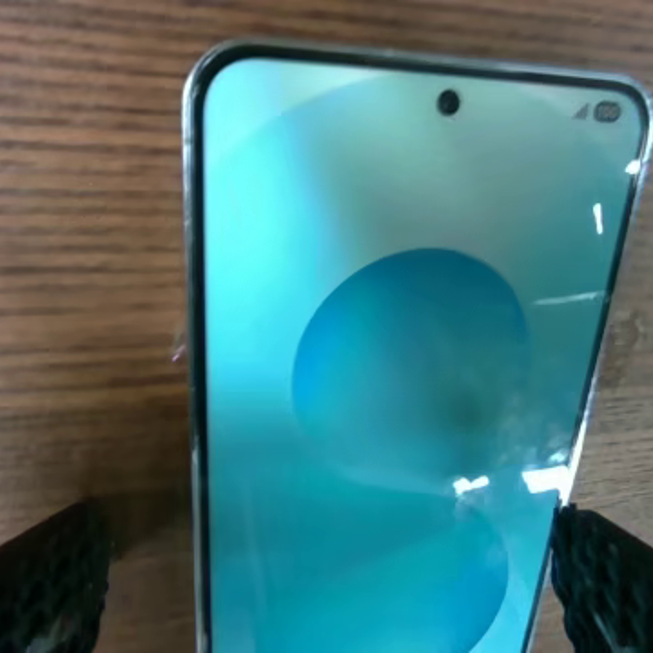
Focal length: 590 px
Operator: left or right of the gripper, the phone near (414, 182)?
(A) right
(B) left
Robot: A
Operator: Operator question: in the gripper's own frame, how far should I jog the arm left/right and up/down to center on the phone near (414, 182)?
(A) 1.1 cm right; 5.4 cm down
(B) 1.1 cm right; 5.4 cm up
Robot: B
